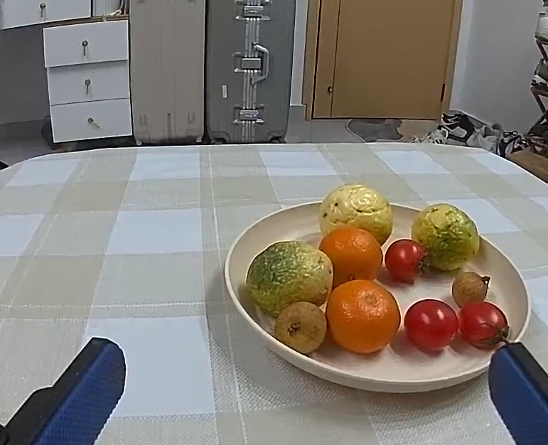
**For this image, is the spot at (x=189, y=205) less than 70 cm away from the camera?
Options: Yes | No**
Yes

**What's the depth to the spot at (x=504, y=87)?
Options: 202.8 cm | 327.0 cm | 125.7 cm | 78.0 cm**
202.8 cm

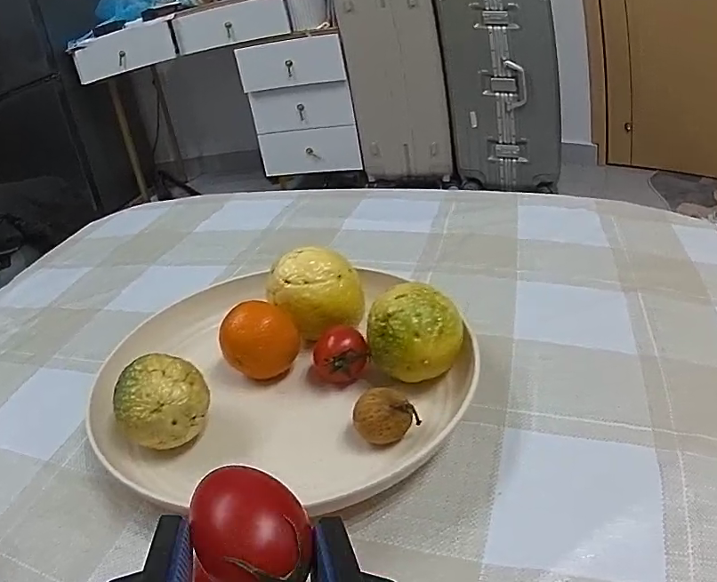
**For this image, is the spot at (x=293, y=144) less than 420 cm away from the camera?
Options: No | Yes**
Yes

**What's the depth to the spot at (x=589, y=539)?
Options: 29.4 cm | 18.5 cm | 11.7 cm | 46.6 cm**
18.5 cm

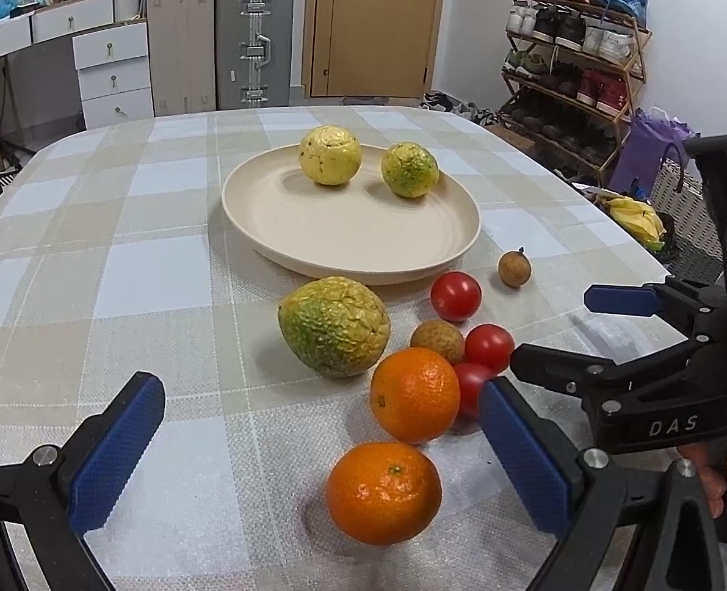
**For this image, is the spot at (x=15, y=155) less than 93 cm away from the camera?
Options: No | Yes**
No

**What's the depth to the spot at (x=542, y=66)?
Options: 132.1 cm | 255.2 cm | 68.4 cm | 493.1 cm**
132.1 cm

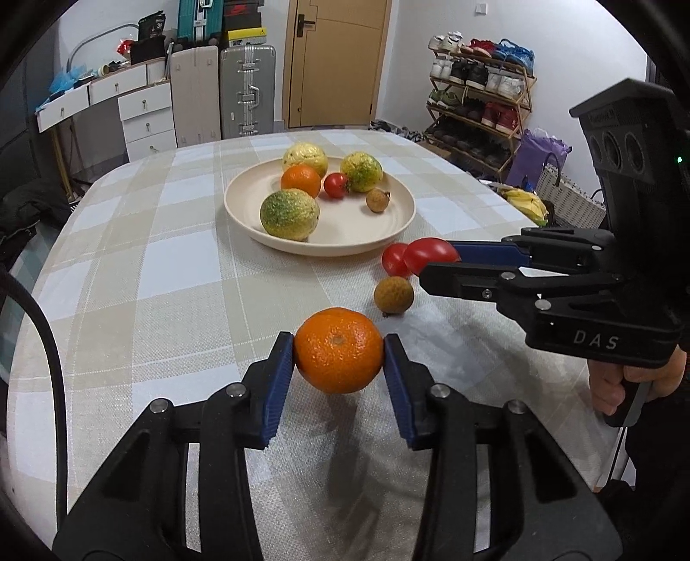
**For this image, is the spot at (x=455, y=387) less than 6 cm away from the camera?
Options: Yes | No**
No

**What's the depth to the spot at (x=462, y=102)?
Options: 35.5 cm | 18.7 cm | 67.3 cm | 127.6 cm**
127.6 cm

